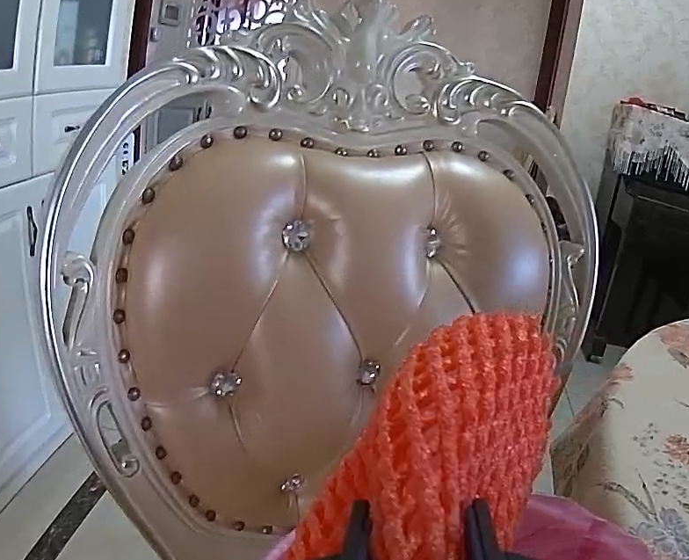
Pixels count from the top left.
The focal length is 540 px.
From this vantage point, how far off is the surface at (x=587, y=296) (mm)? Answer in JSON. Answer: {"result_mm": 553}
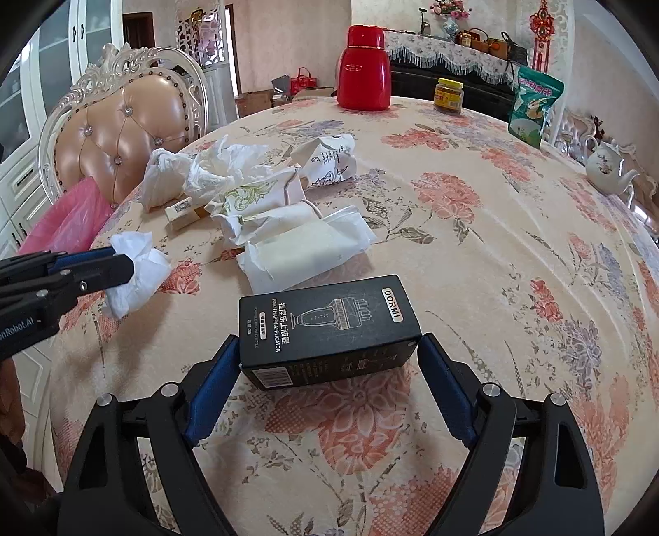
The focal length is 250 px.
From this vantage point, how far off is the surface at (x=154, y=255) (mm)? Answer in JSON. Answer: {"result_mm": 145}
